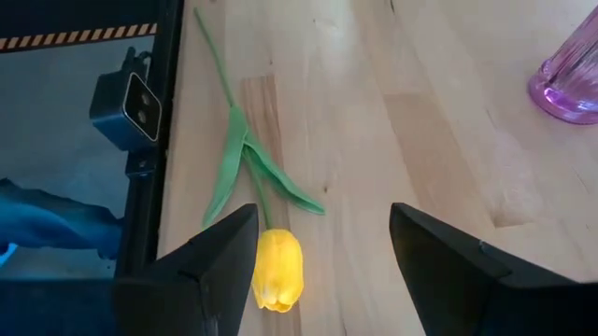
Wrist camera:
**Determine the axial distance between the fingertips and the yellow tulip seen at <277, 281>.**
About 1.8 in.

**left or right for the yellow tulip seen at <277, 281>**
Left.

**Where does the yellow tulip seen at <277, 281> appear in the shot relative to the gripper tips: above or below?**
Below.

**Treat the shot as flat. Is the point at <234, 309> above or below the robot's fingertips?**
Below.

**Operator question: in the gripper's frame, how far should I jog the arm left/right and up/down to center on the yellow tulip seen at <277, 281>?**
Left 0.9 in, down 2.7 in.

